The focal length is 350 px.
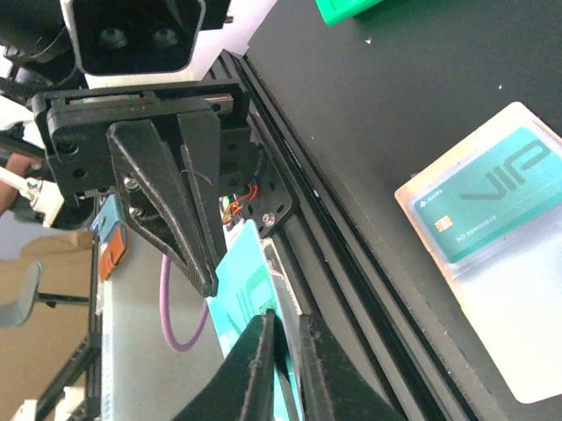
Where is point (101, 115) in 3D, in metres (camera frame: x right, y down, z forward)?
(-0.074, -0.041, 0.144)

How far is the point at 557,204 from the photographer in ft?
0.643

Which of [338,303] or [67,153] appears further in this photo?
[338,303]

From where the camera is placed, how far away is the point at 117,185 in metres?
0.167

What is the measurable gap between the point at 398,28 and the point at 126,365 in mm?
595

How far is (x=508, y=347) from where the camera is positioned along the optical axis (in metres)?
0.195

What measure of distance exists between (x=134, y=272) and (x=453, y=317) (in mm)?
545

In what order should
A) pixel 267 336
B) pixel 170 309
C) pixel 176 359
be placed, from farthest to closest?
pixel 170 309, pixel 176 359, pixel 267 336

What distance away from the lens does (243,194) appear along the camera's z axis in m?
0.414

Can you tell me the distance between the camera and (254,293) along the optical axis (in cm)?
10.4

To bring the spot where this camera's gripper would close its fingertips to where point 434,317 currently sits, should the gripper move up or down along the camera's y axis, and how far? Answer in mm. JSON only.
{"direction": "down", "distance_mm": 40}

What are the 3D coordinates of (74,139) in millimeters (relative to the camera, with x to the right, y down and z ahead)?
(-85, -30, 143)

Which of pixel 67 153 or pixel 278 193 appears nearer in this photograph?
pixel 67 153

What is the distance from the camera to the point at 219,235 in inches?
5.60

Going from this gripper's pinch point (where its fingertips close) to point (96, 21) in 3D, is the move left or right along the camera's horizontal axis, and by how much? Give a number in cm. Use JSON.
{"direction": "left", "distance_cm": 6.1}

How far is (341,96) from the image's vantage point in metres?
0.366

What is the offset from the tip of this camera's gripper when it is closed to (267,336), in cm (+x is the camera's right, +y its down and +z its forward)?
(-0.5, -0.5, -1.8)

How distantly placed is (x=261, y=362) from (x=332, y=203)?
10.89 inches

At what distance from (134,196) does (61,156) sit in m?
0.035

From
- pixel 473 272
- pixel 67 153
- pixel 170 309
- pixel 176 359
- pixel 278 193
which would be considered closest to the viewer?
pixel 67 153

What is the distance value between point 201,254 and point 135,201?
55 mm

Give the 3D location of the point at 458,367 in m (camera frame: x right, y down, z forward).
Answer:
(0.116, 0.099, 0.217)

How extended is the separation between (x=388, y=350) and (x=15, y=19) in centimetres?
29.8

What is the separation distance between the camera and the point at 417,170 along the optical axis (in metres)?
0.276

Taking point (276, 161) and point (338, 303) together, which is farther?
point (276, 161)

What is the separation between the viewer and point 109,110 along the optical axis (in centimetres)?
14.7

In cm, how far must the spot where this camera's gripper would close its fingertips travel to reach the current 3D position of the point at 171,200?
7.4
